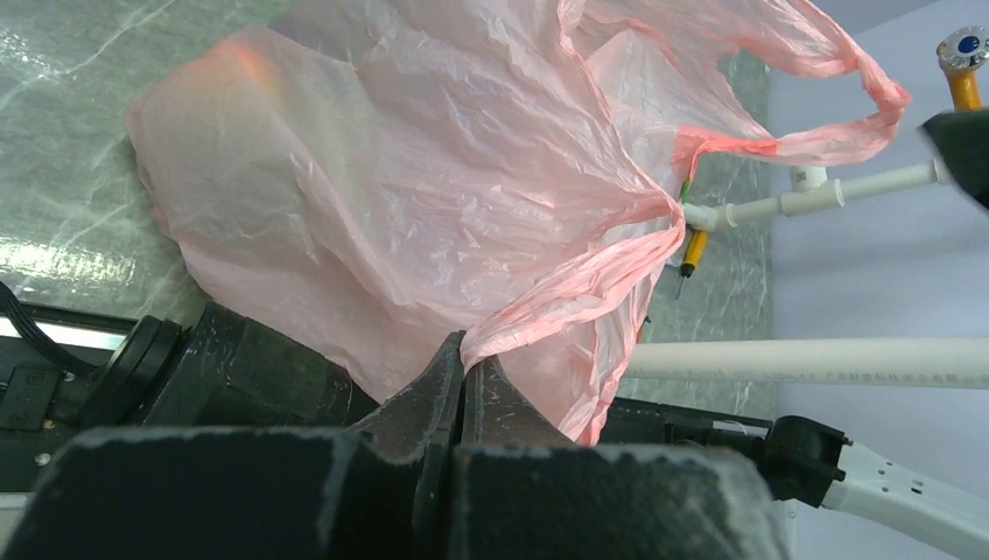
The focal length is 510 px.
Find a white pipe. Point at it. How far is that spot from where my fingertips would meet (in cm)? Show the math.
Where the fingertips would meet: pixel (472, 342), depth ≈ 14.9 cm
White pipe: pixel (907, 362), depth ≈ 24.5 cm
Ahead = object depth − fingertip depth = 24.5 − 14.9 = 9.6 cm
Right of the fingertips ≈ 21.1 cm
Down from the fingertips ≈ 2.2 cm
Total distance = √(ahead² + right² + down²) = √(9.6² + 21.1² + 2.2²) = 23.3 cm
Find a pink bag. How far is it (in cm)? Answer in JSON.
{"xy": [416, 163], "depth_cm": 26.9}
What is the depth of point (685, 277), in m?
0.668
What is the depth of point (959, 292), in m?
0.704
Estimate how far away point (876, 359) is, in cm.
25.4
